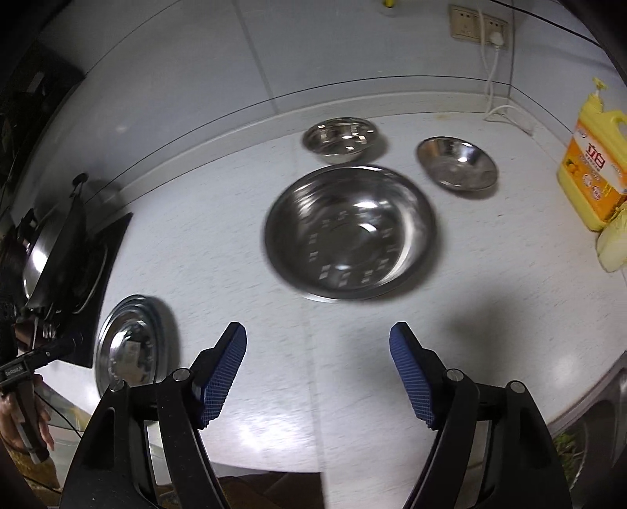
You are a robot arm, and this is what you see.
<question>Checking: how far is the plates at (x=133, y=345) from my camera right now in centimetres?</question>
<answer>Somewhere near 26.1cm.</answer>
<question>Find a shallow flared bowl. Give the pixel, then the depth in centimetres.</question>
<answer>(x=457, y=162), 30.3cm</answer>
<question>Is the big bowl less than 12cm away from where the picture was taken?</question>
<answer>Nope</answer>
<question>Locate a small bowl with one point.</question>
<answer>(x=341, y=139)</answer>
